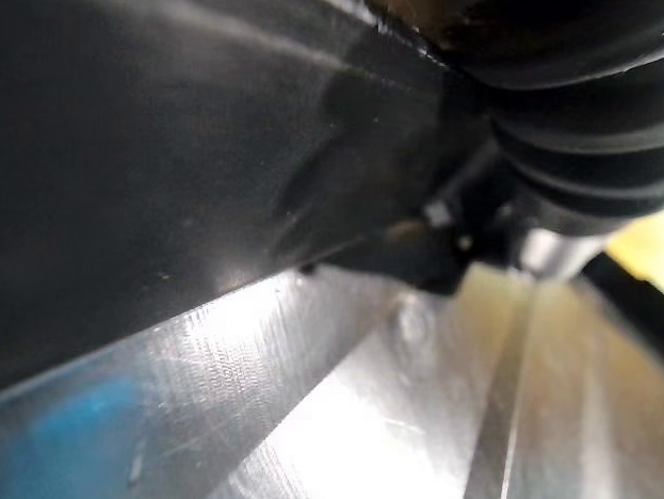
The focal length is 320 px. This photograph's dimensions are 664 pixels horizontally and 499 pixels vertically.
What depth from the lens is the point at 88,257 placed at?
0.049 m

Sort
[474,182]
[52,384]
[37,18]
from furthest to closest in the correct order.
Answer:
1. [474,182]
2. [52,384]
3. [37,18]

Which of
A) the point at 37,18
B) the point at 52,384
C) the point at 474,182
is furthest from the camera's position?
the point at 474,182

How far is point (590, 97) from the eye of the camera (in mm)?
53

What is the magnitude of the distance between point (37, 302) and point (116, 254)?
1.2 centimetres

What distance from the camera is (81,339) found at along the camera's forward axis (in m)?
0.055

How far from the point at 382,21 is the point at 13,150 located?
0.050m

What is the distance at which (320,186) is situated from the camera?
6.5cm

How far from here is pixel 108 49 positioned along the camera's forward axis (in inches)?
1.41

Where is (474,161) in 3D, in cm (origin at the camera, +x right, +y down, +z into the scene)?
(3.7, -2.3, 8.5)

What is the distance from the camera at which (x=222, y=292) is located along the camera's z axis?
7.1cm

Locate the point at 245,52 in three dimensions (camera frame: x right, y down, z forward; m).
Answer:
(-0.011, -0.026, 0.043)

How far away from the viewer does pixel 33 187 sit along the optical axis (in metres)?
0.040

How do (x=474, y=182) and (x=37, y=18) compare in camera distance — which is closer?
(x=37, y=18)

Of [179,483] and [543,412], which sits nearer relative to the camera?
[179,483]

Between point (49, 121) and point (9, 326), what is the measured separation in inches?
1.26

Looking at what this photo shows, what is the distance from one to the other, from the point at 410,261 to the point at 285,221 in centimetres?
5.5

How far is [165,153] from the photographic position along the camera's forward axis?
0.150 ft

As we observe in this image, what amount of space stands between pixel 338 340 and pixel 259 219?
0.042 metres

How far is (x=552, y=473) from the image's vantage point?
0.101 m

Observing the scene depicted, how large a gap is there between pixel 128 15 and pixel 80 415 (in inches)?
2.23

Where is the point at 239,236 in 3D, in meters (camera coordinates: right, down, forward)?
(-0.018, -0.002, 0.063)
